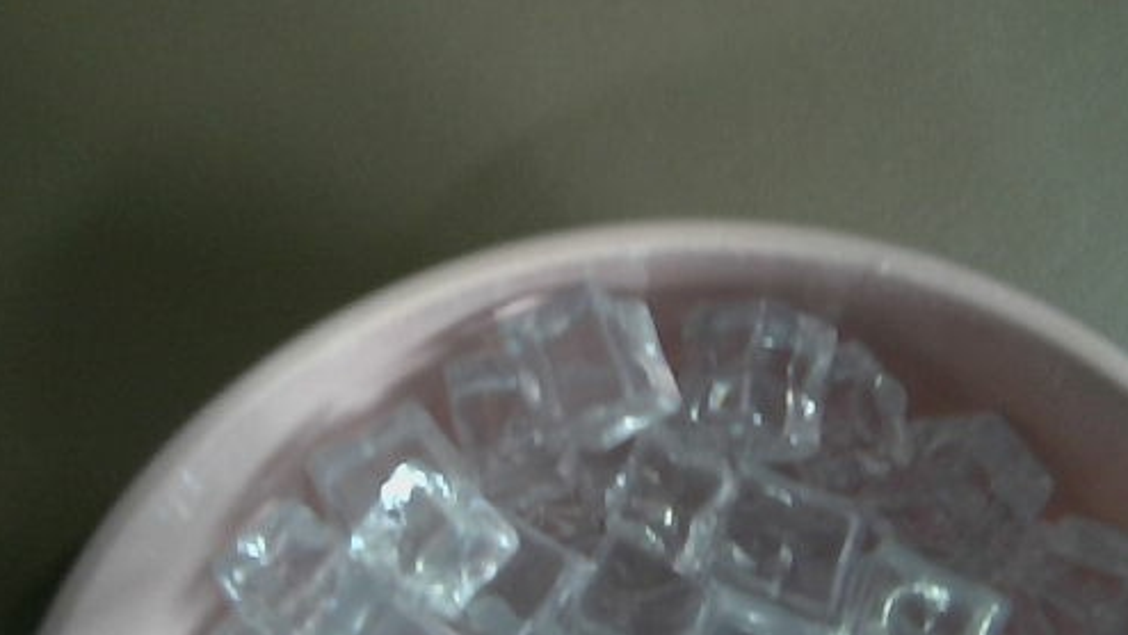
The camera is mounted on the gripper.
Where would you grab the ice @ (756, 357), its right or left side, to pull it out toward the nearest side edge of the image? -> Right.
Should a person facing the camera turn left to look at the ice? -> Yes.
